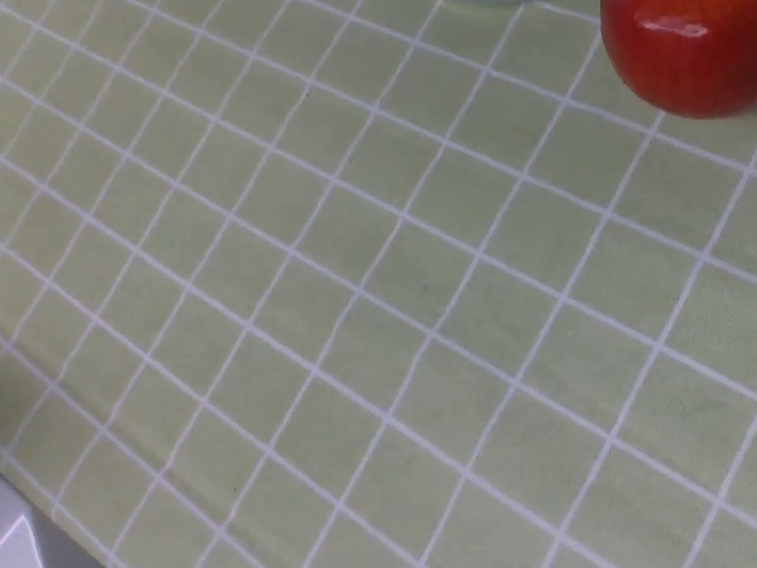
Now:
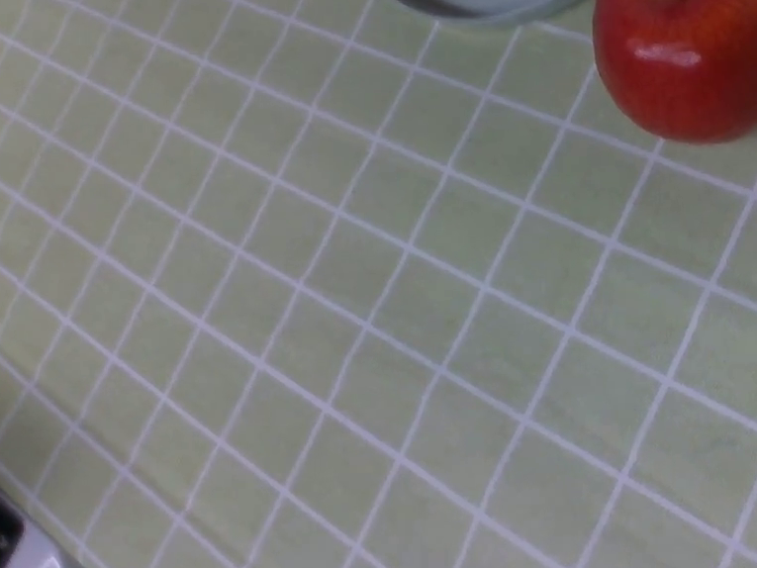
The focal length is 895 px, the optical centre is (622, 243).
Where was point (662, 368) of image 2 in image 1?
[653, 334]
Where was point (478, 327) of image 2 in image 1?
[471, 292]
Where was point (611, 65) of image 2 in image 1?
[617, 36]
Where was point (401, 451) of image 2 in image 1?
[389, 412]
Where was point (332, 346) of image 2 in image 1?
[323, 310]
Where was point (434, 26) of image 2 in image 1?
[437, 2]
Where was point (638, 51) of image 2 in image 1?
[646, 23]
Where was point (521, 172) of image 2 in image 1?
[519, 145]
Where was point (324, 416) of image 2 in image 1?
[312, 377]
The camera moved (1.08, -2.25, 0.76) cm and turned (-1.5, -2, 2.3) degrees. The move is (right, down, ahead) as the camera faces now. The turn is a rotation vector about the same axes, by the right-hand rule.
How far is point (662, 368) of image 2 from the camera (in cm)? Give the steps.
Same point in image 1: (653, 334)
Lens distortion: small
Without the rotation = (653, 334) rotated by (1.5, 2, -2.3) degrees = (687, 309)
Shift in y = 309 - 368 = -59 px
Pixels from centre = 309 - 243 = 66 px
Depth = (focal length · move down - pixels from centre · move ahead) / shift = (895 · (-2.25) - 66 · 0.76) / (-59) = (-2013.75 - 50.16) / (-59) = -2063.91 / (-59) = 35.0 cm
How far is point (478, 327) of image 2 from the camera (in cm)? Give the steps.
Same point in image 1: (471, 292)
Lens distortion: small
Without the rotation = (471, 292) rotated by (1.5, 2, -2.3) degrees = (505, 274)
Shift in y = 274 - 327 = -53 px
Pixels from centre = 274 - 243 = 31 px
Depth = (focal length · move down - pixels from centre · move ahead) / shift = (895 · (-2.25) - 31 · 0.76) / (-53) = (-2013.75 - 23.56) / (-53) = -2037.31 / (-53) = 38.4 cm
